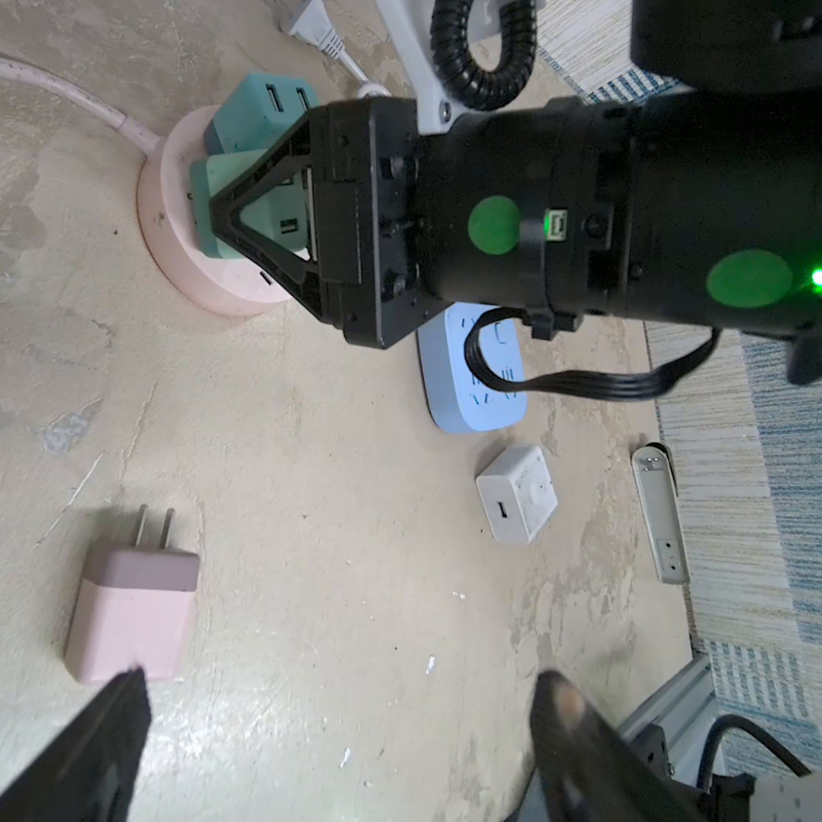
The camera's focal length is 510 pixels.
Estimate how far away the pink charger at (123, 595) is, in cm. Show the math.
Actual size ≈ 4.5 cm
Edges: (80, 585), (192, 611)
Size in the image = √((192 - 80)² + (611 - 585)²) = 115 px
Depth = focal length × actual size / size in the image = 510 × 4.5 / 115 = 20.0 cm
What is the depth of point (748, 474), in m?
0.665
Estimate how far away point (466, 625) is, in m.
0.365
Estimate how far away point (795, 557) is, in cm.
62.3
